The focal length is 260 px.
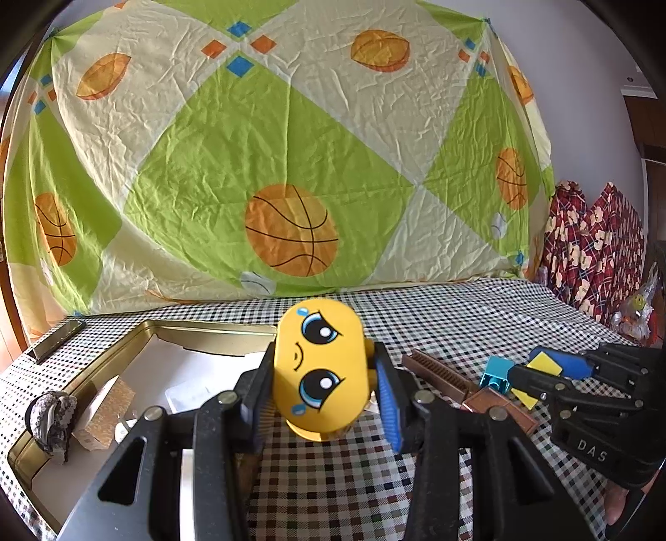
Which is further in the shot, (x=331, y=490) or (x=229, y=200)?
(x=229, y=200)

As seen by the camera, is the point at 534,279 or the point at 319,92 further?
the point at 534,279

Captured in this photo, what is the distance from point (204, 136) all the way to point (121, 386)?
36.5 centimetres

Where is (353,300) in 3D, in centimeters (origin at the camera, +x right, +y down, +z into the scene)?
(5.0, 2.9, 45.7)

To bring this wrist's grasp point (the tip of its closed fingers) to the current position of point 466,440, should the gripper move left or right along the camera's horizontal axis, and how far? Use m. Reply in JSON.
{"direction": "right", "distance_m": 0.046}

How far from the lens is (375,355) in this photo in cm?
10.7

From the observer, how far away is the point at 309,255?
42.3 cm

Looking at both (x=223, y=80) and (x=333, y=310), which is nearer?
(x=333, y=310)

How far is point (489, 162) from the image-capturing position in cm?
44.5

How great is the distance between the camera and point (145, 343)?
0.270 m

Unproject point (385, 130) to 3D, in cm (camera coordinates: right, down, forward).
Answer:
(10.6, -27.5, 38.4)

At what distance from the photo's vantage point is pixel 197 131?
31.4 cm

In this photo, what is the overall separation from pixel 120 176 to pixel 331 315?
45.0 cm

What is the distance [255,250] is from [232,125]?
21.3 cm

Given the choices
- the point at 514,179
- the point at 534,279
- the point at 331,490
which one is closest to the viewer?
the point at 331,490

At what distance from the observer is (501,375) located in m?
0.192

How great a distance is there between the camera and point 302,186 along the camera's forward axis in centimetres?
38.7

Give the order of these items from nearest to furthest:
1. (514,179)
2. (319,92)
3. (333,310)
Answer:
(333,310) → (319,92) → (514,179)

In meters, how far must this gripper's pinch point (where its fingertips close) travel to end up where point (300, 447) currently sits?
0.107

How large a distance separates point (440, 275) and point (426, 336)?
0.219 meters

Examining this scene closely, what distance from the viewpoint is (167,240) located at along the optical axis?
0.372m

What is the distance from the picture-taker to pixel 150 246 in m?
0.372

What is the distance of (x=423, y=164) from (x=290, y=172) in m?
0.248

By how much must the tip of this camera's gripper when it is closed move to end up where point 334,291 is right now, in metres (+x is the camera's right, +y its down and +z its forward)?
(0.016, -0.021, 0.341)

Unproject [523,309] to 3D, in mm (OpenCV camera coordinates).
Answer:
(385, 48, 385)

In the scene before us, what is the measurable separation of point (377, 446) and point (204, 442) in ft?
0.538

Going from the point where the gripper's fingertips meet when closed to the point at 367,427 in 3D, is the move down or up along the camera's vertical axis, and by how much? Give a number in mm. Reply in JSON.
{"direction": "down", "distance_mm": 89}
